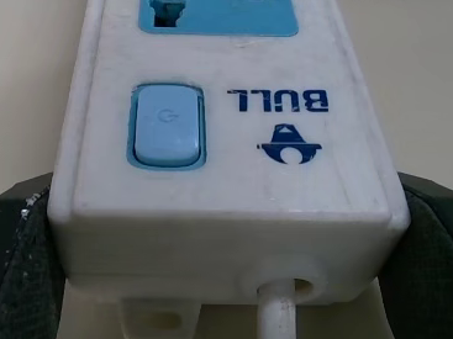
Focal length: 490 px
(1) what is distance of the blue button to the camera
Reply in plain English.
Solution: Roughly 8.1 centimeters.
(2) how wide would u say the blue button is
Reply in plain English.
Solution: 1.1 centimeters
